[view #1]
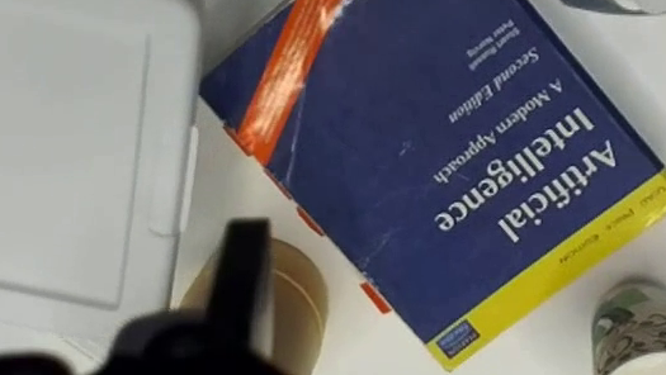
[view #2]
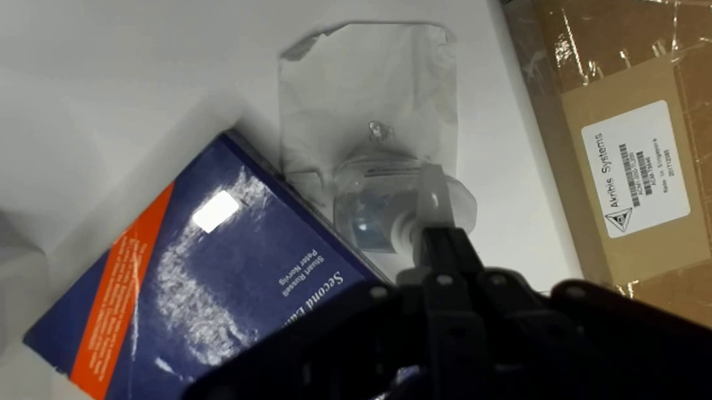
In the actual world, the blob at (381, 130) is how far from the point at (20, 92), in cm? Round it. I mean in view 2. Around 23 cm
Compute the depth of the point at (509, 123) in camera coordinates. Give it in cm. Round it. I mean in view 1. Around 53 cm
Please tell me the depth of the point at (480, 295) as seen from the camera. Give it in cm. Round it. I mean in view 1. Around 57 cm
